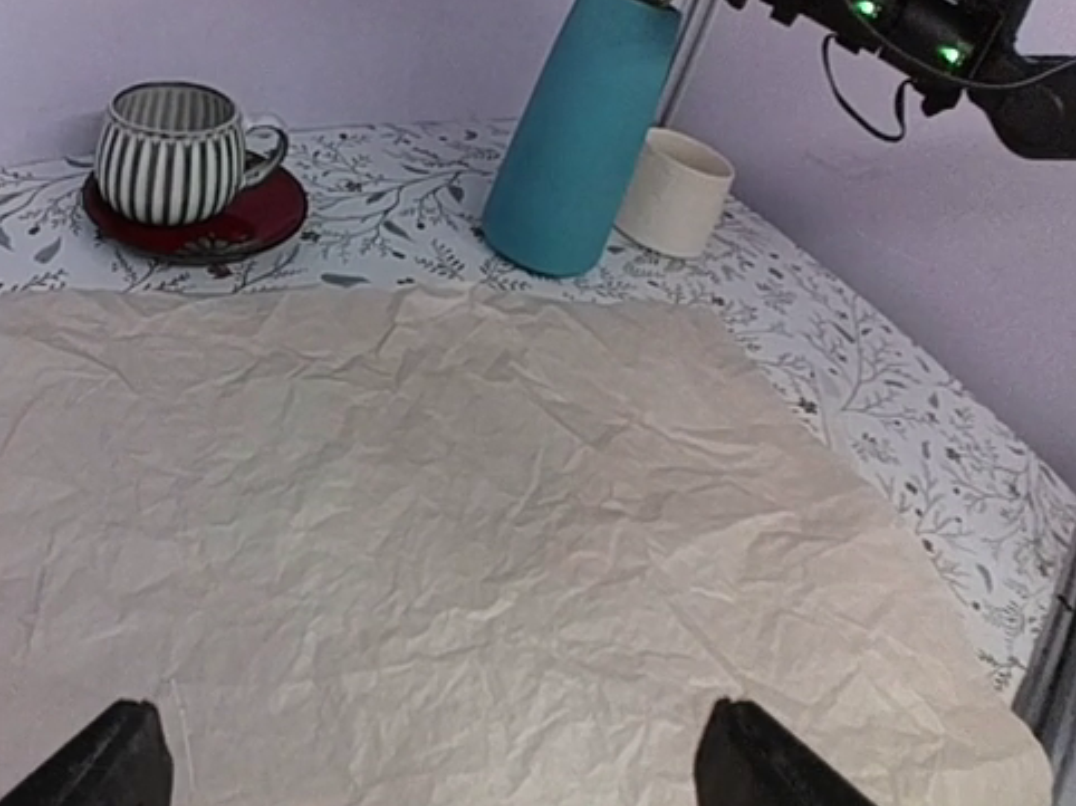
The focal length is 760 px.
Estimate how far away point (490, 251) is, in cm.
57.5
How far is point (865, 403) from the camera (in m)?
0.557
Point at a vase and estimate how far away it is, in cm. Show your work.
Position in the image: (579, 137)
Edges: (526, 111), (636, 153)
Apparent size = √((636 - 526)² + (153 - 111)²) = 118 px
Real size ≈ 8.3 cm
Depth = focal length · real size / apparent size = 760 · 8.3 / 118 = 53.5 cm
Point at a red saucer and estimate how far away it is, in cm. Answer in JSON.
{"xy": [266, 213], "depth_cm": 50.9}
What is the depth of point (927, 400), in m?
0.592
